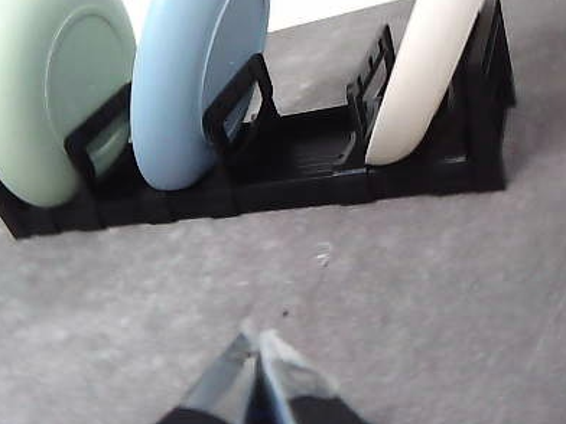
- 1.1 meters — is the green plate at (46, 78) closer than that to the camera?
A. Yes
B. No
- A
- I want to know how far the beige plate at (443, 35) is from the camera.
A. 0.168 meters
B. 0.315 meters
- B
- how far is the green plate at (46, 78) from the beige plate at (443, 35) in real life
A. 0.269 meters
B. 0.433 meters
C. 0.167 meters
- A
